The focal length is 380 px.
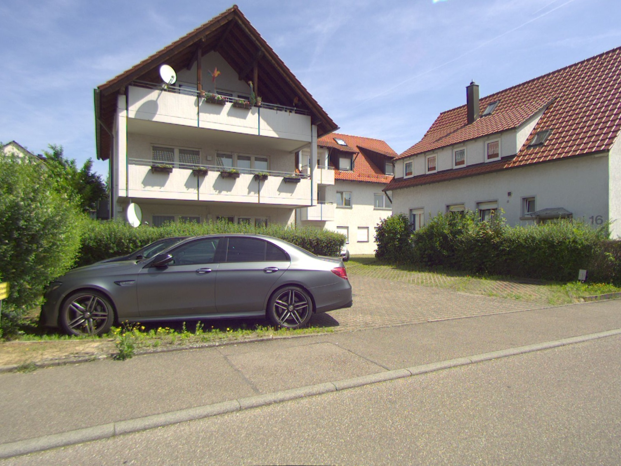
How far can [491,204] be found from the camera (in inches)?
698

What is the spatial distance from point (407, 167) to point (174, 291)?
1902cm

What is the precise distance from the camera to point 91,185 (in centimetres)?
2242

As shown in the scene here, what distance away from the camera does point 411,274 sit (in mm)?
14224

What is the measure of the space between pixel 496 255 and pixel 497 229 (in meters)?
0.97

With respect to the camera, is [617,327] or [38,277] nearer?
[38,277]

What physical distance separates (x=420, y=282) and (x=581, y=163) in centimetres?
768

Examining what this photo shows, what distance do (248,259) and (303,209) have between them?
77.2 ft

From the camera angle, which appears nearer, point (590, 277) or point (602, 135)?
point (590, 277)

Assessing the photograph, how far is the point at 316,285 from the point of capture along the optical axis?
6.01 meters

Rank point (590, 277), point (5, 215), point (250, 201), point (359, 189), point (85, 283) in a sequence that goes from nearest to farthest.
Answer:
point (5, 215)
point (85, 283)
point (590, 277)
point (250, 201)
point (359, 189)

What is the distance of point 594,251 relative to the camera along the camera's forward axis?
11.9 metres

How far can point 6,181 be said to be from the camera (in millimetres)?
4803

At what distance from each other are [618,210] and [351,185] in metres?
20.0

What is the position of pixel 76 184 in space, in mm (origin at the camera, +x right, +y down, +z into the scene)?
(-13328, -2648, 21270)

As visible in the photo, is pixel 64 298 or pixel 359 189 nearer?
pixel 64 298

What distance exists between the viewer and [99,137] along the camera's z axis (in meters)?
18.5

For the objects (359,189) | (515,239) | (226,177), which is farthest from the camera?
(359,189)

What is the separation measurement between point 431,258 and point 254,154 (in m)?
9.36

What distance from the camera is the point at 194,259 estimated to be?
575cm

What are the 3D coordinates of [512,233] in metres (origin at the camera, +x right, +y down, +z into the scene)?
(7.15, 0.04, 13.81)

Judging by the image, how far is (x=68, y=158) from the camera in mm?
22956

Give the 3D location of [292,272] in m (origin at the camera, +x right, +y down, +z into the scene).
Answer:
(-0.29, 0.59, 5.92)
